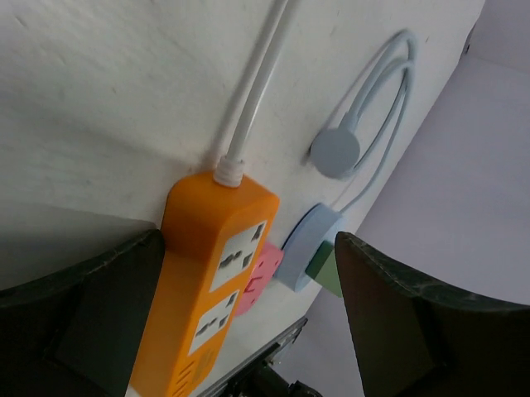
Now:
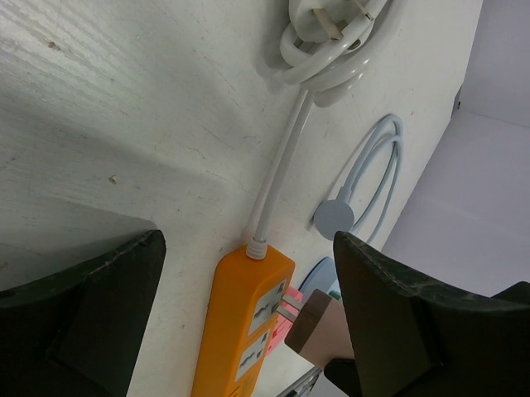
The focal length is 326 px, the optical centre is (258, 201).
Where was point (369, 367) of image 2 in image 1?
on the gripper
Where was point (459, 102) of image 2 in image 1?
[468, 46]
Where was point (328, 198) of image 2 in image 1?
[329, 125]
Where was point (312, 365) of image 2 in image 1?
[297, 318]
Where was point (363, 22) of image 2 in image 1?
out of view
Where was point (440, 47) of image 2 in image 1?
out of view
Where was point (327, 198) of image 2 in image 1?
[328, 126]
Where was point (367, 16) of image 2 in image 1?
out of view
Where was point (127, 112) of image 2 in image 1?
out of view
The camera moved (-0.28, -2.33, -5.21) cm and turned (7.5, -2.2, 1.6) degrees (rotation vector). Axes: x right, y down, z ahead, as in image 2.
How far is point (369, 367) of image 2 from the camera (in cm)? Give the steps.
Match in image 1: it moves with the camera, so can't triangulate
Estimated depth ≈ 10.0 cm
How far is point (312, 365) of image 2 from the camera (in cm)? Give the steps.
Match in image 1: (297, 318)
Lens distortion: small
Corrected for the turn = (297, 318) rotated by (-7.5, 2.2, -1.6) degrees = (317, 368)
Parallax in x = 317 - 312 = 5 px, too small to triangulate
Estimated depth ≈ 70.5 cm
